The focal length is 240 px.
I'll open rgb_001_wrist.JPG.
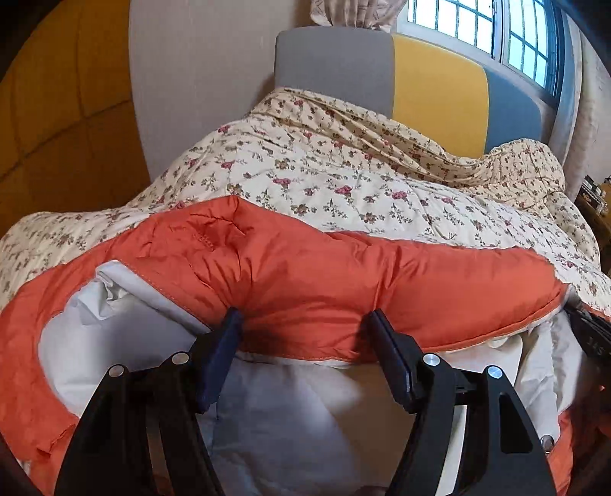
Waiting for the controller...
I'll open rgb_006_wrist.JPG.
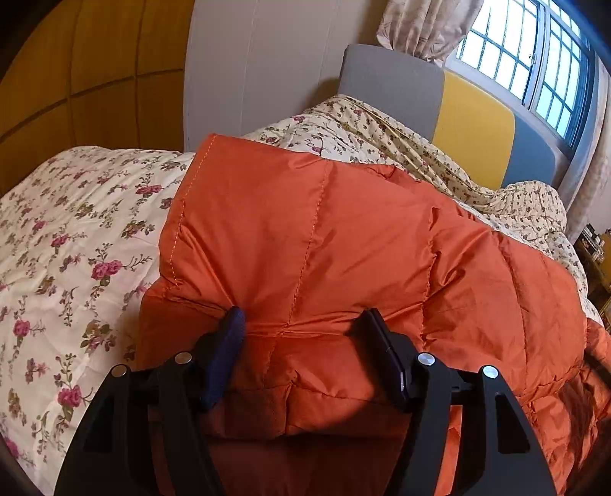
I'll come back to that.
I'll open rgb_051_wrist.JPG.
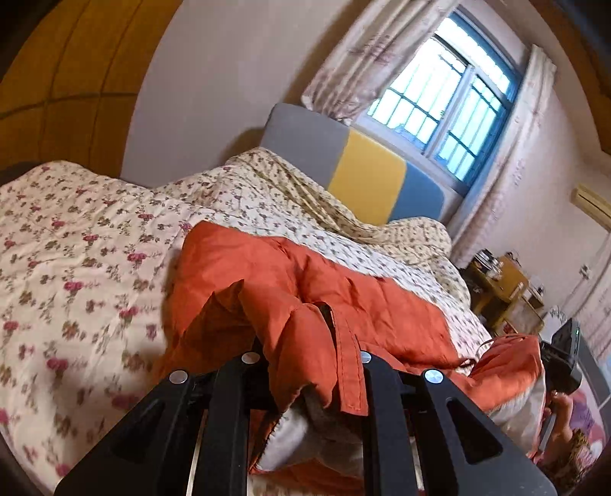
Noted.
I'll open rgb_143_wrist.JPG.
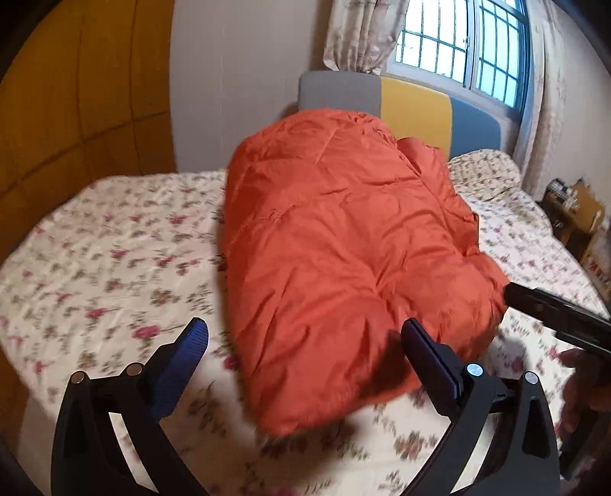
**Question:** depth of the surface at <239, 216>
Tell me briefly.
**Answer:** About 17.7 centimetres from the camera.

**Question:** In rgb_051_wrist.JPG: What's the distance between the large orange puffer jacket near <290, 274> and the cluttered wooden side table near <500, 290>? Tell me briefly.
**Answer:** About 207.1 centimetres, straight-line.

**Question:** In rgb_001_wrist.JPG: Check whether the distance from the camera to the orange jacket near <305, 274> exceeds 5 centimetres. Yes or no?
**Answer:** Yes.

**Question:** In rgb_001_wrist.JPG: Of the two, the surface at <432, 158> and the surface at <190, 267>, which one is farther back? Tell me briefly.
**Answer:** The surface at <432, 158> is more distant.

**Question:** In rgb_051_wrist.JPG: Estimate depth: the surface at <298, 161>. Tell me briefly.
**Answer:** The surface at <298, 161> sits about 101.8 centimetres away.

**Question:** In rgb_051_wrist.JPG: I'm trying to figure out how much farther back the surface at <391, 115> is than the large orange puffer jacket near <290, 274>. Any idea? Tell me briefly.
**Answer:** Estimated 105.9 centimetres.

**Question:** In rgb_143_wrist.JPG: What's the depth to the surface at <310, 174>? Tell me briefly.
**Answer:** That's 17.2 centimetres.

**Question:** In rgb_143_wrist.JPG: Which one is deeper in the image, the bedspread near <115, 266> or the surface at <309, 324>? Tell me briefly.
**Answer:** The bedspread near <115, 266>.

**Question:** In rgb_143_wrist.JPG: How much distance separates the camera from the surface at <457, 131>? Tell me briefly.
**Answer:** The surface at <457, 131> sits about 87.1 centimetres away.

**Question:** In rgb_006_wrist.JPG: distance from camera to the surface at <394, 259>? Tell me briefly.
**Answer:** Roughly 11.1 centimetres from the viewpoint.

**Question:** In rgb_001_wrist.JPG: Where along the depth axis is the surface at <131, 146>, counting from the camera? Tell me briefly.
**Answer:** I'd say 99.3 centimetres.

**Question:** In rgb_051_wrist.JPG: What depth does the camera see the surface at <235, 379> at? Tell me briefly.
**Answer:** About 6.8 centimetres.

